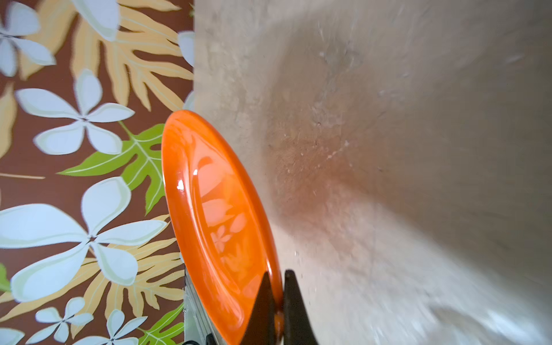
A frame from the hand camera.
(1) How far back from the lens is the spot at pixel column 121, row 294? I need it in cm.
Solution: 47.2 cm or so.
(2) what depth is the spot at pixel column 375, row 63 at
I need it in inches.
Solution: About 4.5 in from the camera.
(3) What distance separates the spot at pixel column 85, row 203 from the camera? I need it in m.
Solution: 0.385 m from the camera.
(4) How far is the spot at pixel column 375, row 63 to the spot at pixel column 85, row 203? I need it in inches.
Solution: It comes to 20.7 in.
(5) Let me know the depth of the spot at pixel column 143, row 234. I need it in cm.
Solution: 46.7 cm.
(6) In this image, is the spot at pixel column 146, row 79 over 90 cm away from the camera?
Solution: No
